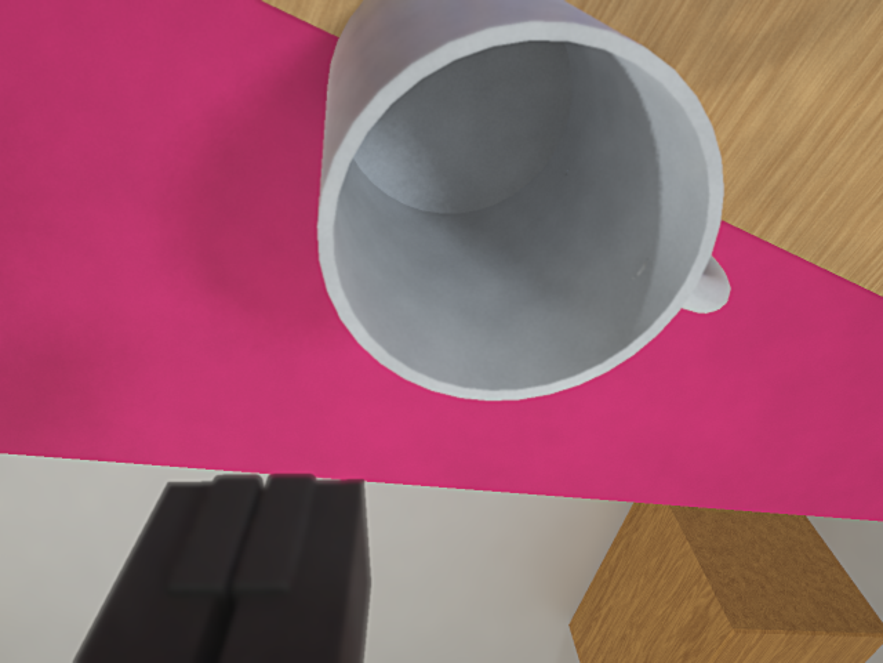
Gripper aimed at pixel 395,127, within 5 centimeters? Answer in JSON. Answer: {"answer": true}
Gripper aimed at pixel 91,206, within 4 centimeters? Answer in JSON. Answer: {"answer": false}
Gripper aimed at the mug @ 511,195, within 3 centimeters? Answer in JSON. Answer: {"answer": false}
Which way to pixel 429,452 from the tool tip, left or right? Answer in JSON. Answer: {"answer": "right"}
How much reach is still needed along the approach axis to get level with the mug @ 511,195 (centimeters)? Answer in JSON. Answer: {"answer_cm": 17}
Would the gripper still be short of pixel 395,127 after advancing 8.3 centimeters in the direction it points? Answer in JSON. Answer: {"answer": true}
